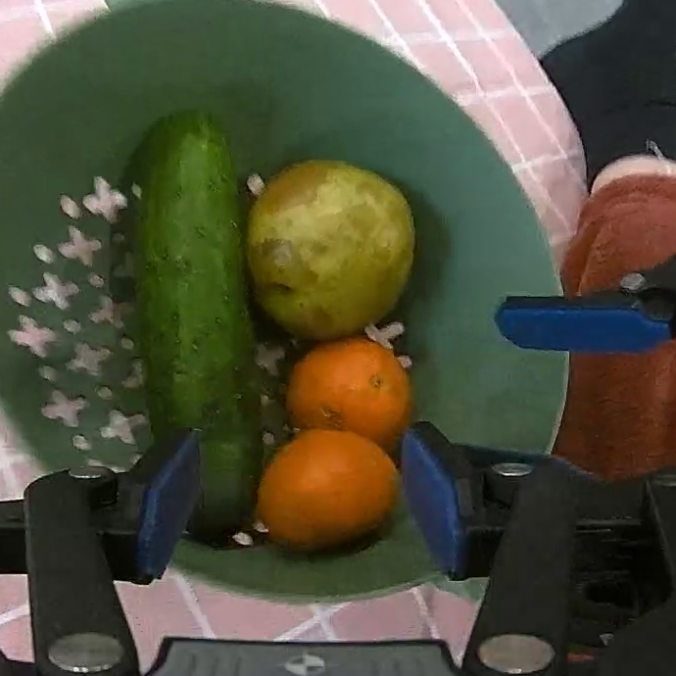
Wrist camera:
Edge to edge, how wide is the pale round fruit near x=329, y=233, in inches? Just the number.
2.3

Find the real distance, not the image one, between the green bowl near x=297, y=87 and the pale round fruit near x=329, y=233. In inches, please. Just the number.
2.5

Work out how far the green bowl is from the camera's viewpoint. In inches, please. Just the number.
10.7

